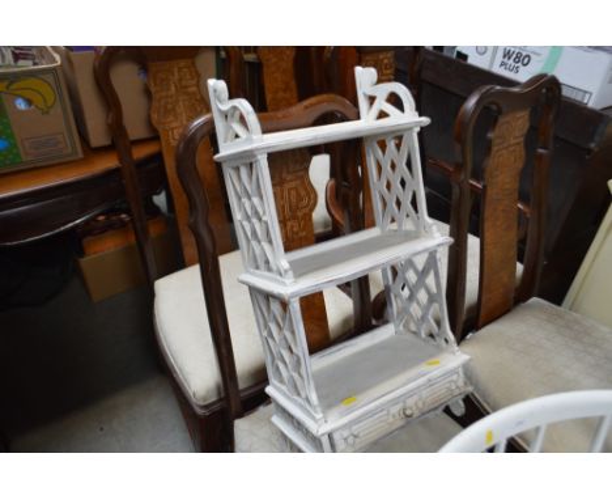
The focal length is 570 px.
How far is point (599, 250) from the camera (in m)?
1.588
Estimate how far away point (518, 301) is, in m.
1.484
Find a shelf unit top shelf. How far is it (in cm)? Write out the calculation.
Position in the image: (317, 136)
Opposite edges: (215, 157), (429, 121)
Size in the image = sqrt((429 - 215)^2 + (157 - 121)^2) = 217 px
True size: about 34.8 cm
Depth = focal length * true size / size in the image = 570 * 34.8 / 217 = 91.4 cm
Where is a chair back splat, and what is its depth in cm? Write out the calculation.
Position in the image: (500, 195)
Opposite edges: (479, 326), (521, 85)
Size in the image = sqrt((521 - 479)^2 + (326 - 85)^2) = 245 px
True size: about 52.9 cm
Depth = focal length * true size / size in the image = 570 * 52.9 / 245 = 123.1 cm
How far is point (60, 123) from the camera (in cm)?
130.2
